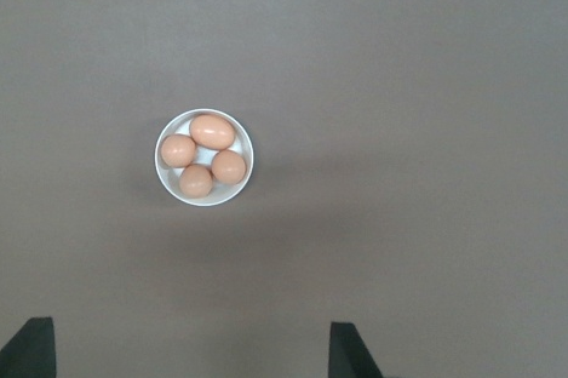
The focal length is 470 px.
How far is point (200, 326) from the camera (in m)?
0.66
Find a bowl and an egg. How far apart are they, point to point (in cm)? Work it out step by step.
Bowl: pixel (222, 193), depth: about 58.3 cm
Egg: pixel (212, 132), depth: about 56.8 cm
Gap in the image plane: about 7.5 cm
Depth gap = 58.3 - 56.8 = 1.5 cm
Straight-line distance = sqrt(gap in the image plane^2 + depth gap^2) = sqrt(7.5^2 + 1.5^2) = 7.6 cm
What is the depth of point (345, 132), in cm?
61.3
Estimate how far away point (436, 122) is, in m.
0.61
